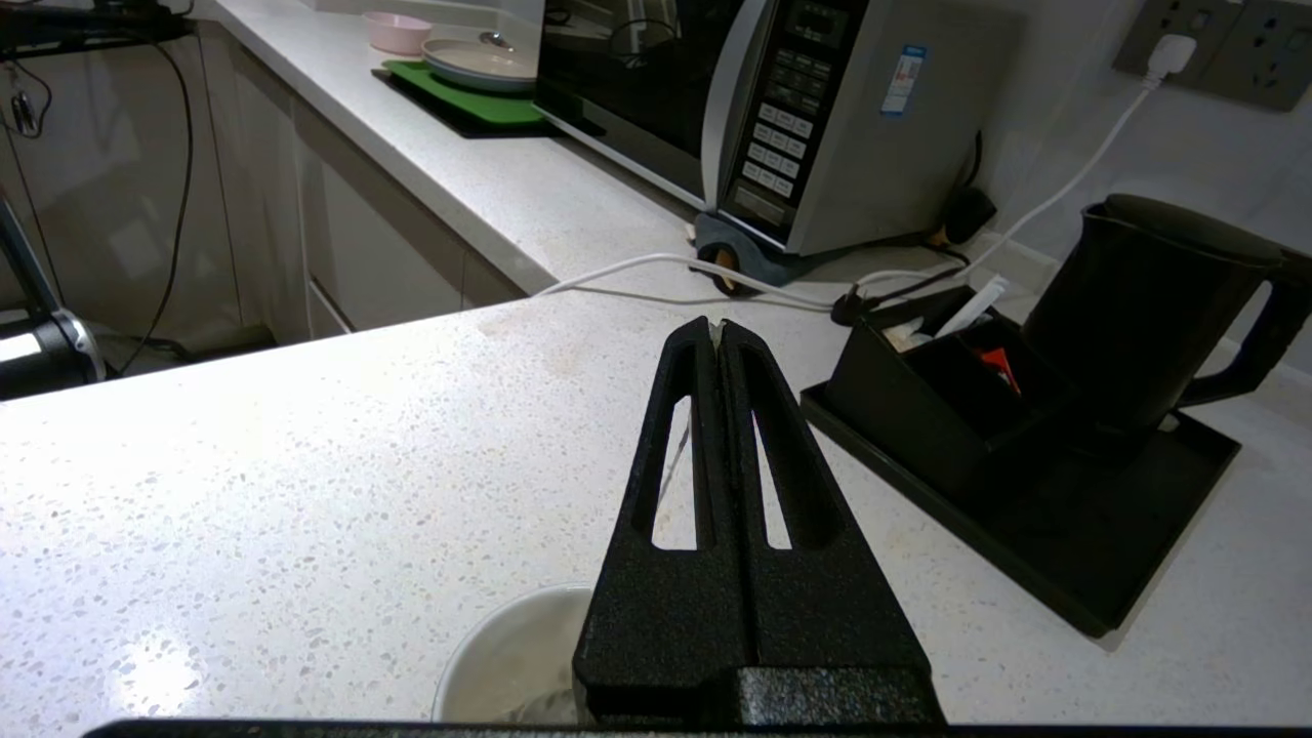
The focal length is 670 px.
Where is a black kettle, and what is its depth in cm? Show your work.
Location: (1163, 273)
Edges: (1109, 430), (1219, 222)
Span in pixels = sqrt((1219 - 1109)^2 + (430 - 222)^2) = 235 px
Actual span: about 17.1 cm
Distance from the camera = focal length * actual span / span in pixels = 670 * 17.1 / 235 = 48.8 cm
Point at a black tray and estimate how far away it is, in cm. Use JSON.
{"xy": [1077, 534], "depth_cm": 45.5}
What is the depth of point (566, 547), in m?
0.36
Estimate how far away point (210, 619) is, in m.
0.29
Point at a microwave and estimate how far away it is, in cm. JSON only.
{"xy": [790, 109], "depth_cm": 63.5}
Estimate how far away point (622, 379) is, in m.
0.50
